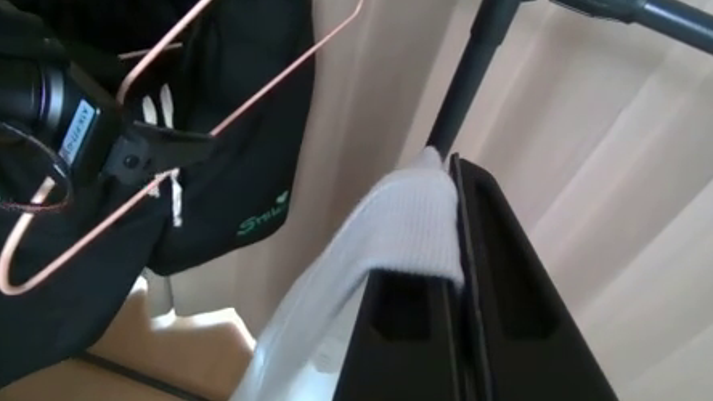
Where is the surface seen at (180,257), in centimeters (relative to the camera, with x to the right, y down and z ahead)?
(-24.1, 7.8, 74.9)

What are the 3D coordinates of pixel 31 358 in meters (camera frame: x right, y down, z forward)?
(-0.401, 0.197, 0.686)

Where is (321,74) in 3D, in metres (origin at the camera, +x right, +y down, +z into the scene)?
(-0.045, -0.173, 0.723)

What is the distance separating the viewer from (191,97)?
1.846ft

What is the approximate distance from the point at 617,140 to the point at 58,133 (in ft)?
1.935

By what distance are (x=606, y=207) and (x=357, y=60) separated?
0.397 metres

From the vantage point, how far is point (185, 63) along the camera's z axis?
53.6 cm

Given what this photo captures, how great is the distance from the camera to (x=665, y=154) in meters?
0.611

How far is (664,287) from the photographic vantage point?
764 millimetres

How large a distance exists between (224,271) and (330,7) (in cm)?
67.2

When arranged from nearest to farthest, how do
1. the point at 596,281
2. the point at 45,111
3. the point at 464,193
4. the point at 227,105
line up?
1. the point at 464,193
2. the point at 45,111
3. the point at 227,105
4. the point at 596,281

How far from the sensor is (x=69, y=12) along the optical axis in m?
0.468

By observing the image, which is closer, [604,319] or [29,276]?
[29,276]

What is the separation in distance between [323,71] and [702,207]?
1.752 ft

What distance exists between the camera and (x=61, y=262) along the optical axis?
23.75 inches

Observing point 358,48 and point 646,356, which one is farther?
point 646,356

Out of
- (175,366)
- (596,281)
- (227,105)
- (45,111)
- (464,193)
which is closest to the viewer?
(464,193)

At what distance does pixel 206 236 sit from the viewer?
2.415ft

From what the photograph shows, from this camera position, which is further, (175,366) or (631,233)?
(175,366)

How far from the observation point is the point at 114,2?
0.479m

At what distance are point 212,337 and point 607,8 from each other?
1.235 meters

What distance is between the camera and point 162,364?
4.121 ft

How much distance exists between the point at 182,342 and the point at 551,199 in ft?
3.158
